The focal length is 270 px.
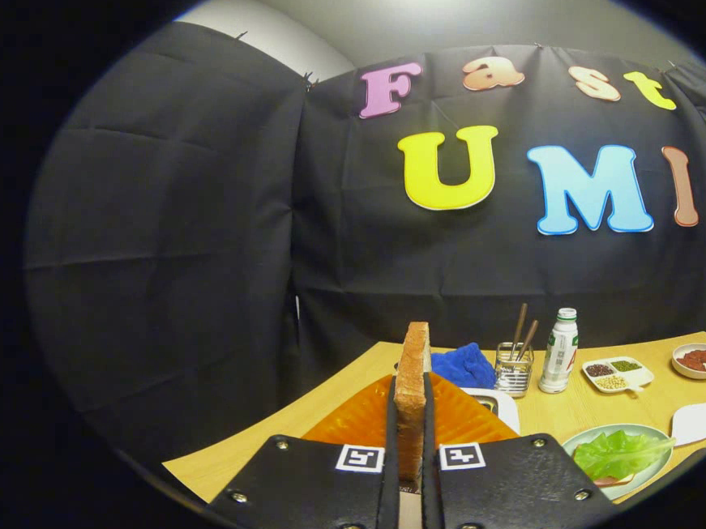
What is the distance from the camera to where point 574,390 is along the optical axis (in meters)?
0.342

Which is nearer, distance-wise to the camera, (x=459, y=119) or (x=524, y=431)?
(x=524, y=431)

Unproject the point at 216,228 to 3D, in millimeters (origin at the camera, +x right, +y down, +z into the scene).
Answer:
(-477, -141, 820)

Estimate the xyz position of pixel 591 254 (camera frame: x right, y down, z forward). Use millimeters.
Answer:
(612, -36, 487)

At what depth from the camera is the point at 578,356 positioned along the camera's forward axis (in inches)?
18.61

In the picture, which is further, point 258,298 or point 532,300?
point 258,298

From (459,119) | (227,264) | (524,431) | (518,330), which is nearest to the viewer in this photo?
(524,431)

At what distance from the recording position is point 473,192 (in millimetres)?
679

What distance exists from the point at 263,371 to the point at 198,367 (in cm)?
29.2

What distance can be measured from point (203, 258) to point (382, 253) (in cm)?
59.8

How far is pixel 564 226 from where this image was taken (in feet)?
1.745

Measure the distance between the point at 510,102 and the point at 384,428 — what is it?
0.983 m

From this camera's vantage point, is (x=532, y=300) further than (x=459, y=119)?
No

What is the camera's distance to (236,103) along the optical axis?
79.3 centimetres

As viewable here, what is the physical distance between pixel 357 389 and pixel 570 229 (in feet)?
2.324

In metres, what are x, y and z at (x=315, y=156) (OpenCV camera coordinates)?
(-0.174, -0.504, 1.012)

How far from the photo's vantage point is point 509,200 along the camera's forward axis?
0.625m

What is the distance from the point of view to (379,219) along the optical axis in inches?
33.49

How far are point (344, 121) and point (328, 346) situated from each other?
1.044m

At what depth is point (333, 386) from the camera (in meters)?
0.554

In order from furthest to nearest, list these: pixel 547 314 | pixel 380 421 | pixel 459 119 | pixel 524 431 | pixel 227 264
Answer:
pixel 227 264, pixel 459 119, pixel 547 314, pixel 524 431, pixel 380 421

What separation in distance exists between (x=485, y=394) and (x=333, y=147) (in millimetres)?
1046

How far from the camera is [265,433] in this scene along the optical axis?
1.235ft
